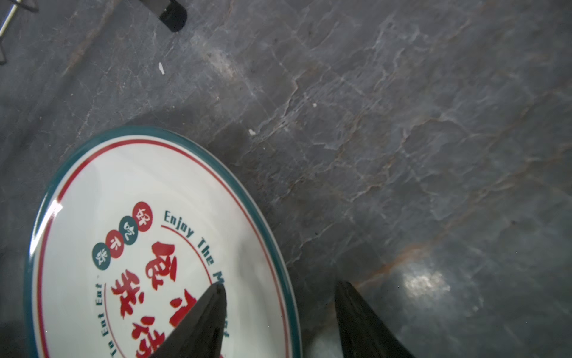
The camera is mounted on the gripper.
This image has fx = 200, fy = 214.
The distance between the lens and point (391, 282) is 9.2 centimetres.
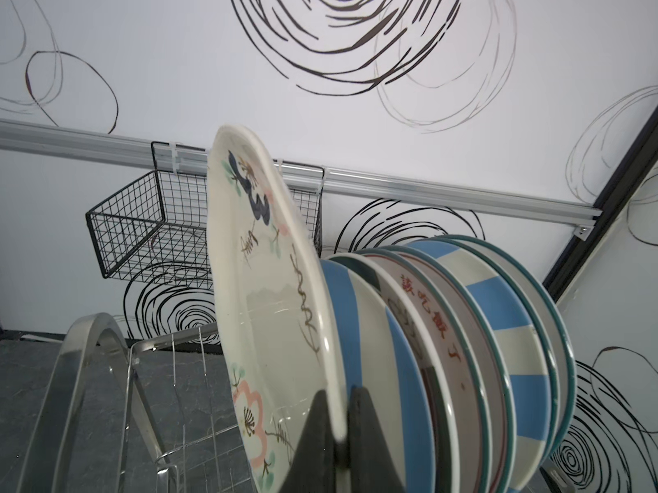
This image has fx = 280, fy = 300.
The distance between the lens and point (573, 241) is 53.0 centimetres.
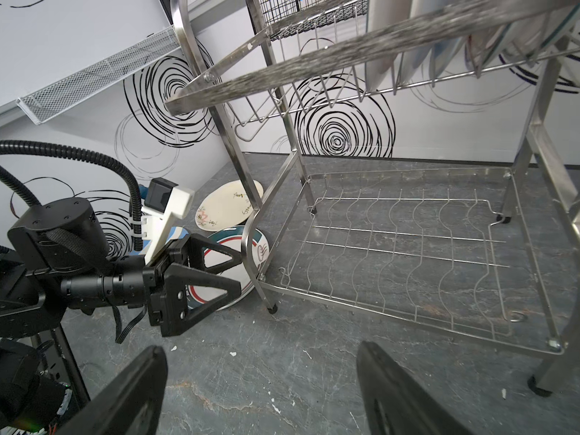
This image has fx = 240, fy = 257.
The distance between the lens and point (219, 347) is 38.3 centimetres.
